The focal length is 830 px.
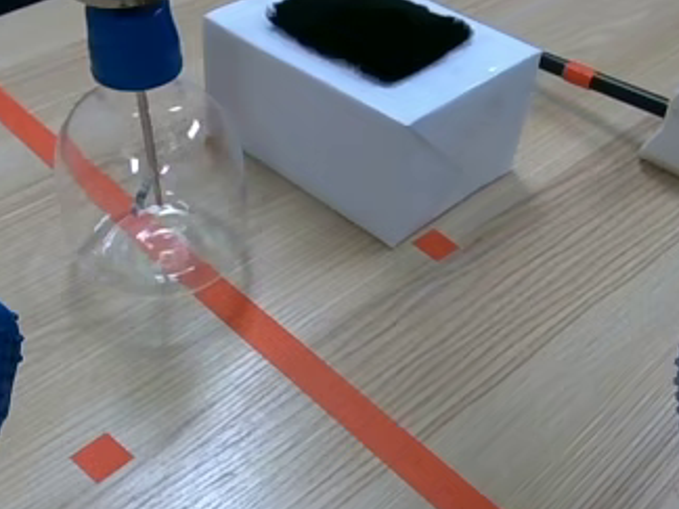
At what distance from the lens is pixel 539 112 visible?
1.875ft

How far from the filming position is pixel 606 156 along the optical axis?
1.764 ft

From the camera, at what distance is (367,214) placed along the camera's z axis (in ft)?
1.503

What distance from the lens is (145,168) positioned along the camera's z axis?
36.9 cm

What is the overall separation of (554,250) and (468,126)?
84 millimetres

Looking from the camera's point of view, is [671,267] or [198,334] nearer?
[198,334]

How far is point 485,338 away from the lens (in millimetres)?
414

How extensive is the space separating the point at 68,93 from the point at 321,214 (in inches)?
8.21

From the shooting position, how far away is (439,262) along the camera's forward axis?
0.453 m

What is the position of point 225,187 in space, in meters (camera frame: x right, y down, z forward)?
(-0.055, -0.031, 0.395)

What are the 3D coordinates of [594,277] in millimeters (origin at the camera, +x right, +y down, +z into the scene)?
(135, 13, 453)

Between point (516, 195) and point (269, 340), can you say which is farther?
point (516, 195)

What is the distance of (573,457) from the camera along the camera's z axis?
0.364 m

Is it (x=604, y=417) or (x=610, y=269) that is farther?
(x=610, y=269)

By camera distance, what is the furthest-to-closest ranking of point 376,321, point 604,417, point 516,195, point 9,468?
point 516,195 > point 376,321 > point 604,417 > point 9,468

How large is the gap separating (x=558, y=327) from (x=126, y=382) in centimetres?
21.5

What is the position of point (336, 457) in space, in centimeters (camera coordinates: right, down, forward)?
(-0.2, 8.9, 35.3)

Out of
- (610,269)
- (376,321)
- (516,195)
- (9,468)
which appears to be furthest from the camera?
(516,195)

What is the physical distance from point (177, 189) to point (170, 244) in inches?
1.10

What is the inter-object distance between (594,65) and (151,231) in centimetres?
38.0

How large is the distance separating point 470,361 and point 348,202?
0.118 meters

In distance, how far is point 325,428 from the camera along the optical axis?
1.196 feet

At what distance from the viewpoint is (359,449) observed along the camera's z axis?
0.357 m
